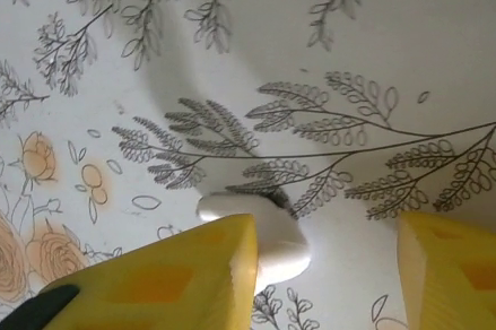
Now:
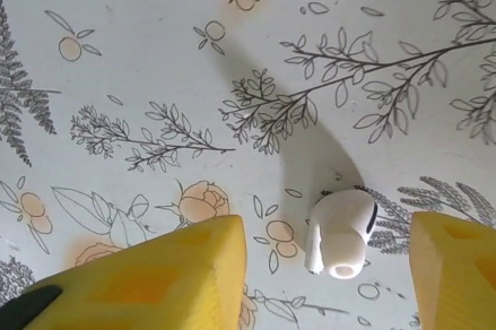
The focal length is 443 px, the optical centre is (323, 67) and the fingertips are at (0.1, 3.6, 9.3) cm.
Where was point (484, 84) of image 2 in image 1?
out of view
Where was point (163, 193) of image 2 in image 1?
[11, 150]
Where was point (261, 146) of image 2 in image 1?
[65, 89]
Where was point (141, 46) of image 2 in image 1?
out of view
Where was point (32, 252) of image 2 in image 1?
out of view
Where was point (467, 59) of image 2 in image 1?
out of view
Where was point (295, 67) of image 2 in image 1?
[74, 5]
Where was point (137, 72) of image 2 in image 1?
out of view
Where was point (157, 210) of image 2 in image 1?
[10, 168]
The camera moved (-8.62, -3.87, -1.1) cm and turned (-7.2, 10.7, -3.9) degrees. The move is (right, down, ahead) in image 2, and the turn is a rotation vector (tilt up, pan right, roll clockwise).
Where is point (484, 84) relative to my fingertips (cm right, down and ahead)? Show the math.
In image 1: out of view, so can't triangulate
Depth ≈ 10.9 cm
Right of the camera = (x - centre x) · depth / focal length = (484 - 323) · 10.9 / 443 = 4.0 cm
Down from the camera = (y - centre y) · depth / focal length = (84 - 67) · 10.9 / 443 = 0.4 cm
Offset = (right, down, depth) - fingertips = (4.0, 0.4, 10.9) - (0.1, 3.6, 9.3) = (3.9, -3.2, 1.6) cm
Is that point where the fingertips would close? no
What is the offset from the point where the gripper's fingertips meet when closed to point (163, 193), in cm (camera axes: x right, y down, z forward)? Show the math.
In image 1: (11, 150)
Lens distortion: small
Corrected for the turn = (11, 150) rotated by (7.2, -10.7, 3.9) degrees = (-132, 75)
Disparity in x = -132 - 163 = -295 px
Pixels from centre = -132 - 323 = -455 px
Depth = (focal length · move right - pixels from centre · move ahead) / disparity = (443 · (-8.62) - (-455) · (-1.1)) / (-295) = (-3818.66 - 500.5) / (-295) = -4319.16 / (-295) = 14.6 cm
Right of the camera = (x - centre x) · depth / focal length = (163 - 323) · 14.6 / 443 = -5.3 cm
Down from the camera = (y - centre y) · depth / focal length = (193 - 67) · 14.6 / 443 = 4.2 cm
Offset = (right, down, depth) - fingertips = (-5.3, 4.2, 14.6) - (0.1, 3.6, 9.3) = (-5.4, 0.6, 5.3) cm
Is that point where the fingertips would close? no
